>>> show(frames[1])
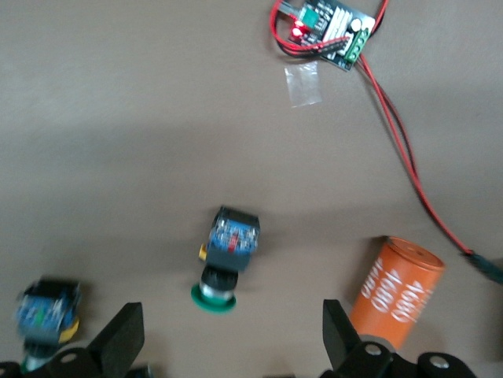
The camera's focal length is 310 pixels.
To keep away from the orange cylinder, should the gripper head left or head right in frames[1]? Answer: left
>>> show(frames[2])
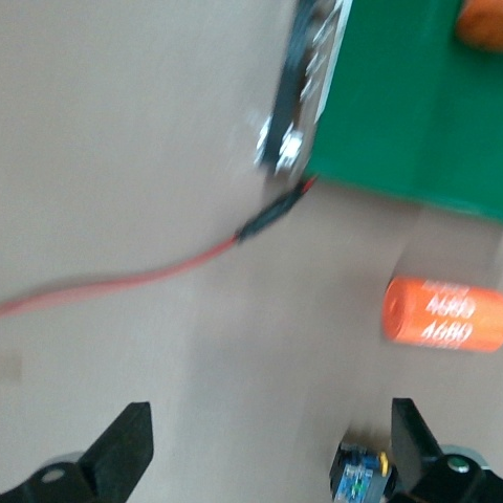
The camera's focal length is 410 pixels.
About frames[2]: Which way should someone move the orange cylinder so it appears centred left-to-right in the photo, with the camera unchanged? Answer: left
